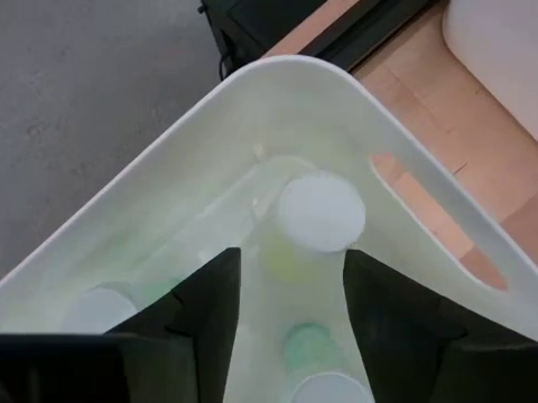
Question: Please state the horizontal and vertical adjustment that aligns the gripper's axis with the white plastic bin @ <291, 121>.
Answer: 0.1 centimetres right; 3.8 centimetres up.

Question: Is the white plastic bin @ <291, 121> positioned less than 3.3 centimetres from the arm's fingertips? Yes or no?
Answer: No.

